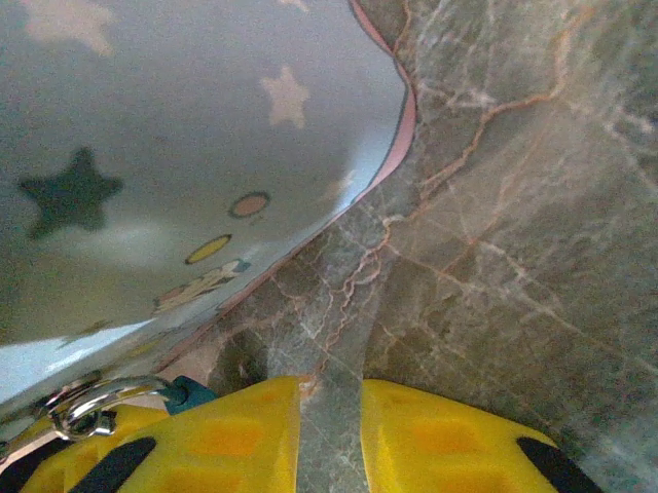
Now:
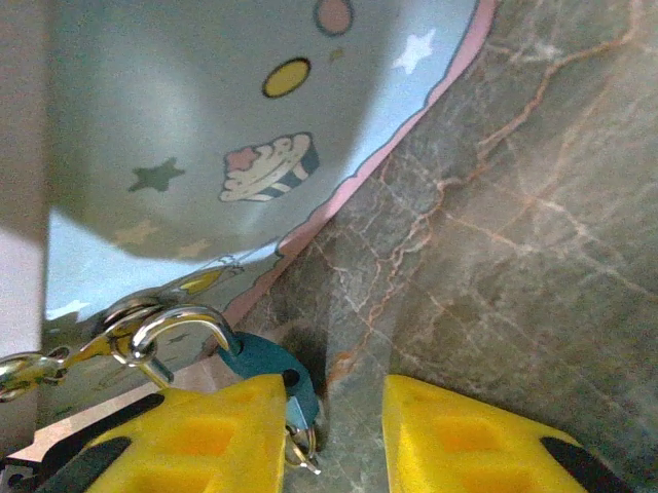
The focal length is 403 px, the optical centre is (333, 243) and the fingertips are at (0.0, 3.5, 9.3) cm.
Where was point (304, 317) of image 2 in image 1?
[262, 341]
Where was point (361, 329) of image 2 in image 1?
[318, 355]
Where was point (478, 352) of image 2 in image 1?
[431, 380]
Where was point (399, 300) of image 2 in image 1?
[353, 329]
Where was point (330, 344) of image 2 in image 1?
[290, 368]
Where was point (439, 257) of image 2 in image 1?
[389, 290]
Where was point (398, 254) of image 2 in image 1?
[349, 285]
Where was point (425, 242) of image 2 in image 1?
[374, 276]
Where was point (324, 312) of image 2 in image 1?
[281, 337]
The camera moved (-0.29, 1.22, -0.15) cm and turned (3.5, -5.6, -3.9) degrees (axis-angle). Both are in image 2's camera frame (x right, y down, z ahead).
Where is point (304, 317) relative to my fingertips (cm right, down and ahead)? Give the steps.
Match in image 1: (262, 341)
Lens distortion: small
Without the rotation = (262, 341) rotated by (-3.5, 5.6, 3.9) degrees = (294, 362)
Disparity in y = 362 − 317 = 45 px
Pixels from centre = 362 − 243 = 119 px
Depth = (focal length × move down − pixels from centre × move ahead) / disparity = (403 × 1.22 − 119 × (-0.15)) / 45 = (491.66 − (-17.85)) / 45 = 509.51 / 45 = 11.3 cm
Right of the camera = (x − centre x) × depth / focal length = (304 − 333) × 11.3 / 403 = -0.8 cm
Down from the camera = (y − centre y) × depth / focal length = (317 − 243) × 11.3 / 403 = 2.1 cm
From the fingertips = (right, down, depth) − fingertips = (-0.8, 2.1, 11.3) − (0.0, 3.5, 9.3) = (-0.8, -1.4, 2.0) cm
Between the fingers? no
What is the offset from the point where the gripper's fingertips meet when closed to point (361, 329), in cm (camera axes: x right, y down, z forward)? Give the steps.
Match in image 1: (318, 355)
Lens distortion: small
Without the rotation = (318, 355) rotated by (-3.5, 5.6, 3.9) degrees = (349, 382)
Disparity in y = 382 − 329 = 53 px
Pixels from centre = 382 − 243 = 139 px
Depth = (focal length × move down − pixels from centre × move ahead) / disparity = (403 × 1.22 − 139 × (-0.15)) / 53 = (491.66 − (-20.85)) / 53 = 512.51 / 53 = 9.7 cm
Right of the camera = (x − centre x) × depth / focal length = (361 − 333) × 9.7 / 403 = 0.7 cm
Down from the camera = (y − centre y) × depth / focal length = (329 − 243) × 9.7 / 403 = 2.1 cm
From the fingertips = (right, down, depth) − fingertips = (0.7, 2.1, 9.7) − (0.0, 3.5, 9.3) = (0.7, -1.4, 0.4) cm
Between the fingers? maybe
